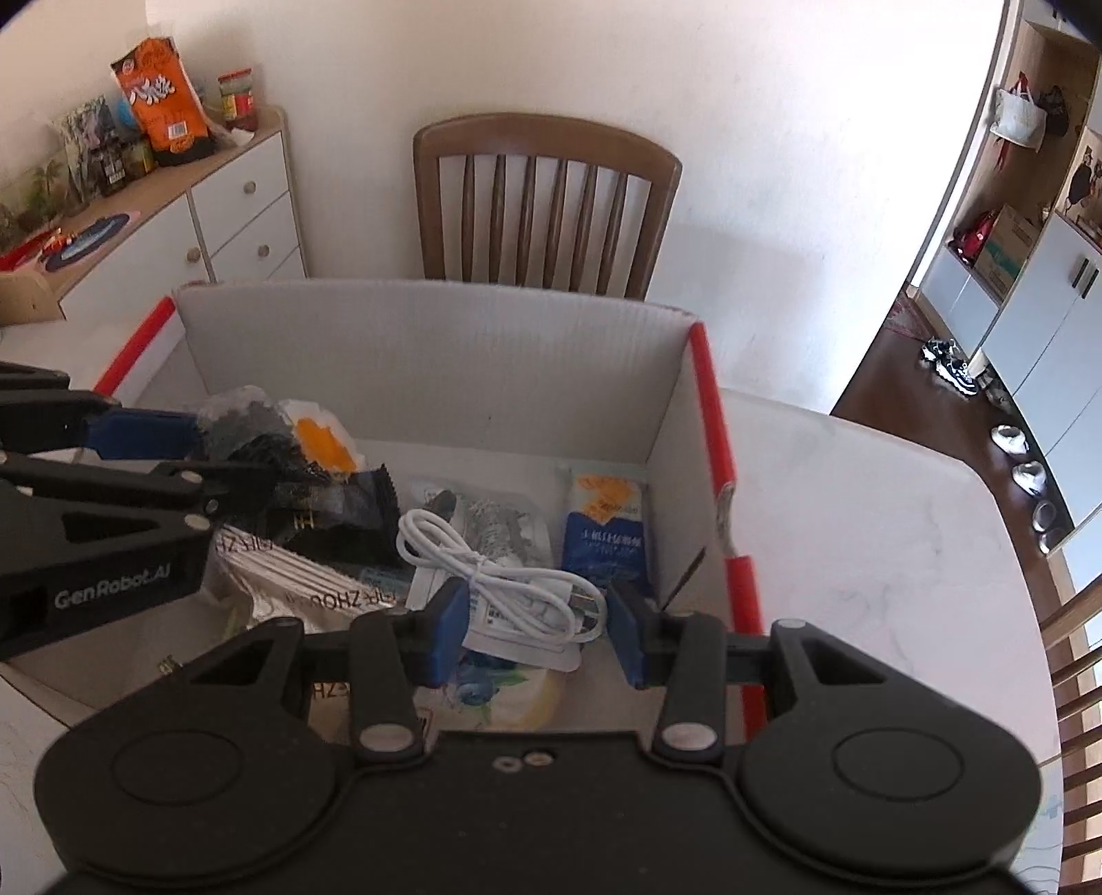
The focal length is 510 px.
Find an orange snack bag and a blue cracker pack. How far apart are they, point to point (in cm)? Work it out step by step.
Orange snack bag: pixel (166, 122), depth ≈ 53.0 cm
Blue cracker pack: pixel (603, 545), depth ≈ 24.3 cm
Offset in the image plane ≈ 90.2 cm
Depth offset = 53.0 - 24.3 = 28.7 cm
Distance = sqrt(offset in the image plane^2 + depth offset^2) = sqrt(90.2^2 + 28.7^2) = 94.7 cm
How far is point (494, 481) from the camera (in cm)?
28.7
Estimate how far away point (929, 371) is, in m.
1.788
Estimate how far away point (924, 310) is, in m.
2.041
